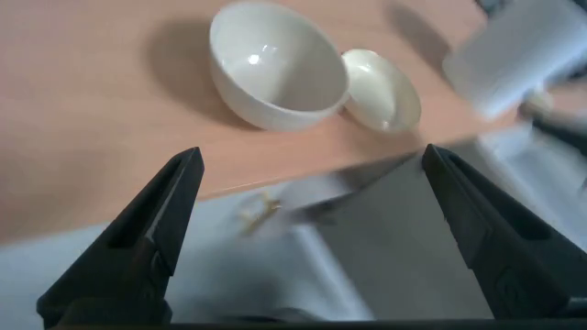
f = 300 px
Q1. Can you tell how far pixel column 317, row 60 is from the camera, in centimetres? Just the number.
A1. 32.0

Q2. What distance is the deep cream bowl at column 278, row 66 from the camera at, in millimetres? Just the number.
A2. 330

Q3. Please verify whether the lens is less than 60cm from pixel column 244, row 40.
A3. yes

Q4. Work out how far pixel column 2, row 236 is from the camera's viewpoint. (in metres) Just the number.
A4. 0.169

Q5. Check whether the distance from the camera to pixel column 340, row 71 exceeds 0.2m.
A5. yes

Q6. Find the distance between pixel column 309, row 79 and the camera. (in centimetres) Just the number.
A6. 32.4

